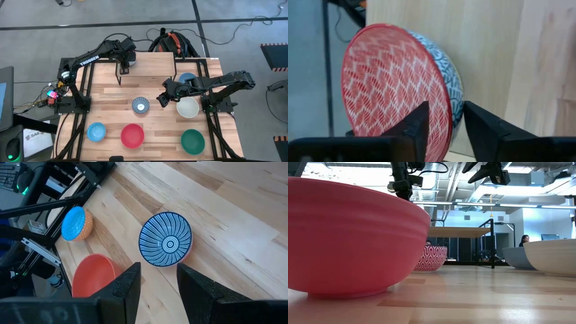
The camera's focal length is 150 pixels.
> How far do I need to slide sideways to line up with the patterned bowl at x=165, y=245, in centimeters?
3.5 cm right.
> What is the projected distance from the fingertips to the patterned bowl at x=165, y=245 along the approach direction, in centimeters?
~23.1 cm.
